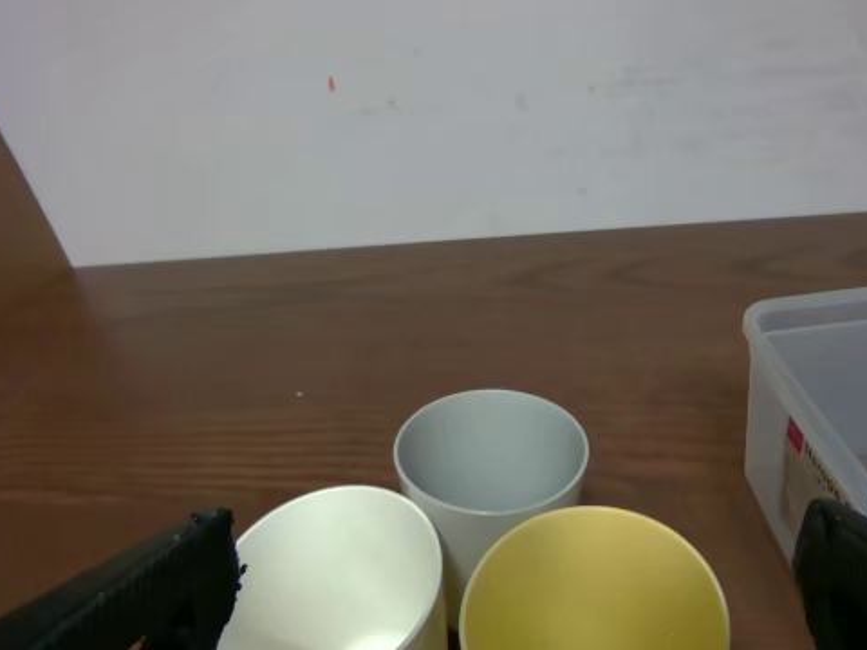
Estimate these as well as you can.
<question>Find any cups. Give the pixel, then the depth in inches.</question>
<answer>(490, 459), 10.8 inches</answer>
